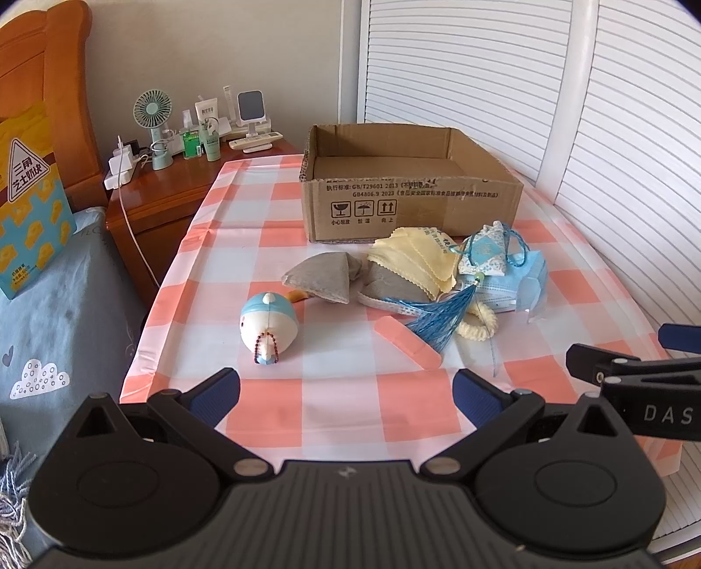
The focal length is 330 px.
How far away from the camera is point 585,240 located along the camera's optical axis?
1.256 feet

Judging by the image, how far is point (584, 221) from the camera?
448 millimetres

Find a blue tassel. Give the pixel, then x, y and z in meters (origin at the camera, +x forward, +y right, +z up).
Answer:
(444,319), at (0.265, 0.081, -0.022)

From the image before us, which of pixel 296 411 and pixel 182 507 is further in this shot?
pixel 296 411

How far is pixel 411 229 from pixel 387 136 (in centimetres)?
26.5

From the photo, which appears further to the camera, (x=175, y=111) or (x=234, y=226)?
(x=175, y=111)

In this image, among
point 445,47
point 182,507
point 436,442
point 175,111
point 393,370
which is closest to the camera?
point 182,507

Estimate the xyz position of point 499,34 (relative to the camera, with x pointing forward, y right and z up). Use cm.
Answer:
(45.4, 30.8, 52.6)

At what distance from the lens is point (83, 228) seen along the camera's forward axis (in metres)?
0.535

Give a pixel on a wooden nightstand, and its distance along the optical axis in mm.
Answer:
(166, 184), 609 mm

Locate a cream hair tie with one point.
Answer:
(478, 330)

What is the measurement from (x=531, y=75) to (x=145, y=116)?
0.850 metres

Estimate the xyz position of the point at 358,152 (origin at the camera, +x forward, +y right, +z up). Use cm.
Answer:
(51.6, 1.8, 23.5)

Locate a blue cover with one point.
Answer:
(61, 306)

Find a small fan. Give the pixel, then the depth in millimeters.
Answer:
[152, 114], 599 millimeters

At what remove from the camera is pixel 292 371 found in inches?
9.49

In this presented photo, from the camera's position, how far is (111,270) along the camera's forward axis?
0.543 meters

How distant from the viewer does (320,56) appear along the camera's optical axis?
856 mm

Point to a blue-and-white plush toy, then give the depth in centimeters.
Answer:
[268, 326], 22.5 centimeters

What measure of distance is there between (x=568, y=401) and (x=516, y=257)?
5.76 inches

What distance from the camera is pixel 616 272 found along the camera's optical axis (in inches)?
16.36

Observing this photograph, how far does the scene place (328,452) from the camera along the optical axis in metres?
0.194

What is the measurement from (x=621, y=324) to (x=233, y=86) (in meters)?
1.070
